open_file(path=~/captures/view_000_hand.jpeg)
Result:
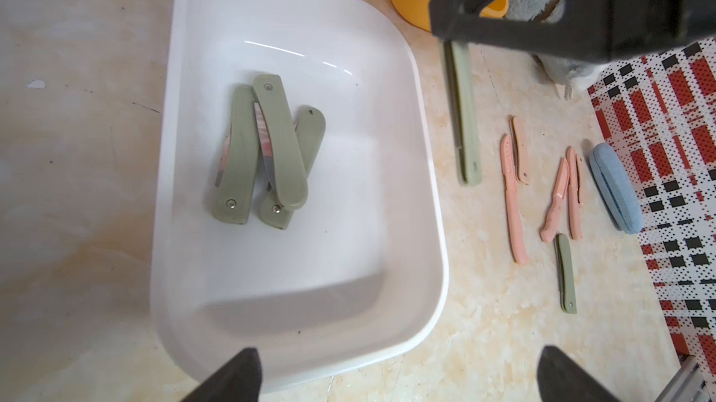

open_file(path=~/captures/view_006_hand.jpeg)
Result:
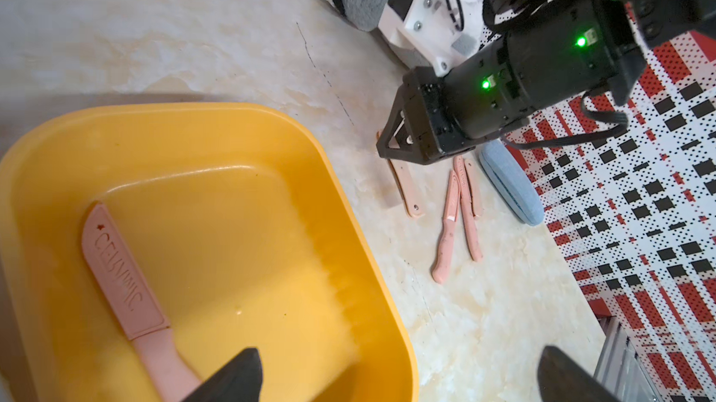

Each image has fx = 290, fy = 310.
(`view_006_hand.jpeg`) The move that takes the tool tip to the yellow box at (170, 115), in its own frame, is 14.3 centimeters to the left, 5.1 centimeters up and 12.3 centimeters forward.
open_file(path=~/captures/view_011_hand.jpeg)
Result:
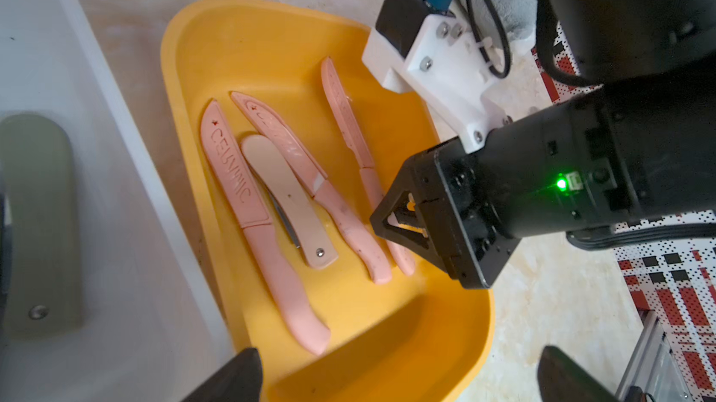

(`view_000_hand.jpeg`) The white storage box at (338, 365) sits 7.3 centimeters from the gripper's fingertips.
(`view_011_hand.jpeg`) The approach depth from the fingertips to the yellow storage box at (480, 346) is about 7.0 centimeters.
